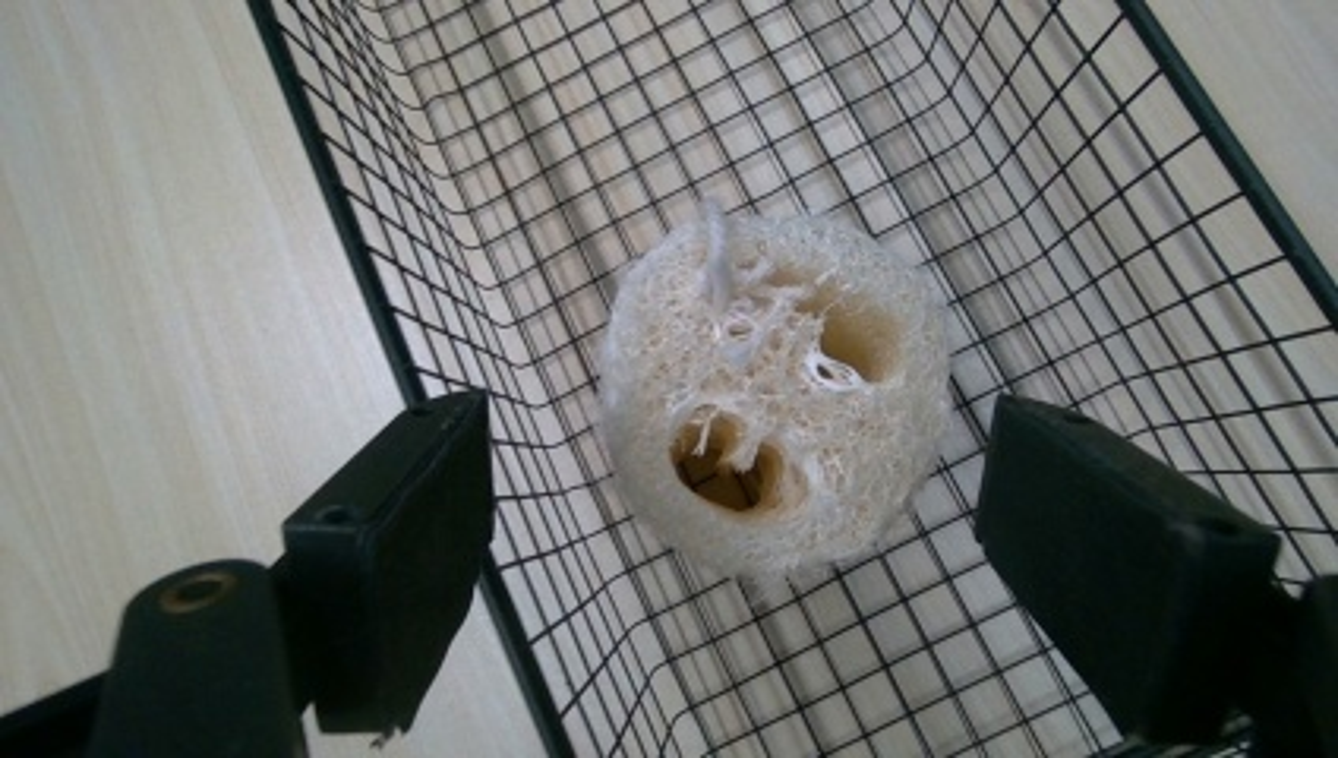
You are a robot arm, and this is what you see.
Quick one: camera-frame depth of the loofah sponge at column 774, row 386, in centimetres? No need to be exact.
~11 centimetres.
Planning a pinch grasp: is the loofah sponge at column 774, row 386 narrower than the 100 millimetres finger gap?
Yes.
